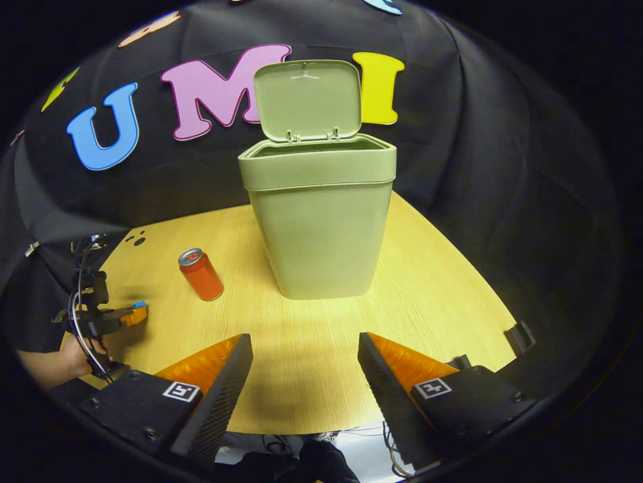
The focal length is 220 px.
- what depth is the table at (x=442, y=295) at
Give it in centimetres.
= 37.0
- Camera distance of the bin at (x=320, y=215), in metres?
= 0.268
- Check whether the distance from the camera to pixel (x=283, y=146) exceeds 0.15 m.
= Yes
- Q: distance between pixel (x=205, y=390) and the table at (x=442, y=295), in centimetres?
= 42.7
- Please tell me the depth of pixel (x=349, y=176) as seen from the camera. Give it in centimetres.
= 23.3
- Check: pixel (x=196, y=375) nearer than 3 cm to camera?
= No
